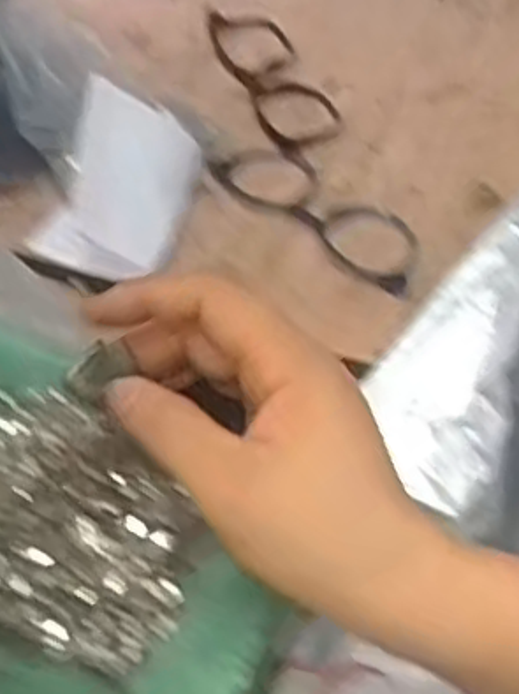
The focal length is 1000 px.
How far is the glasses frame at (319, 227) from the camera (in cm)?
64.1
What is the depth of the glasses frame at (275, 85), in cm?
75.6
